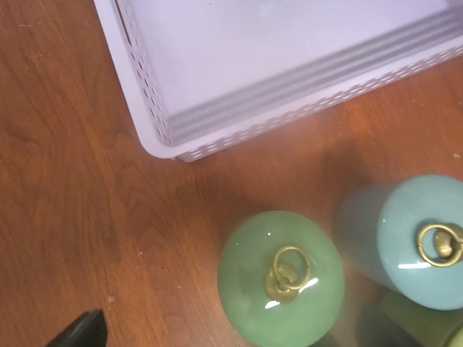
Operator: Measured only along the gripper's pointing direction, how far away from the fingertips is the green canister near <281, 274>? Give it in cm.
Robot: 5.1 cm
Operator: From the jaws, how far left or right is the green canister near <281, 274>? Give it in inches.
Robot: Right 1.1 in
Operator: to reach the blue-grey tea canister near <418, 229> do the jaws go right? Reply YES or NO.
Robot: YES
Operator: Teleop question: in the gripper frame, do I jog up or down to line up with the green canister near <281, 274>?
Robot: Down
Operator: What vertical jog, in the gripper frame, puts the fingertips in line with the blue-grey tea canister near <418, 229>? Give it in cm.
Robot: Down 2.2 cm
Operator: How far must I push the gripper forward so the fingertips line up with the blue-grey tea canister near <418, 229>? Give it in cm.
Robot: 6.9 cm
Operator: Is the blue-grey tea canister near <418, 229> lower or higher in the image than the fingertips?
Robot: Higher
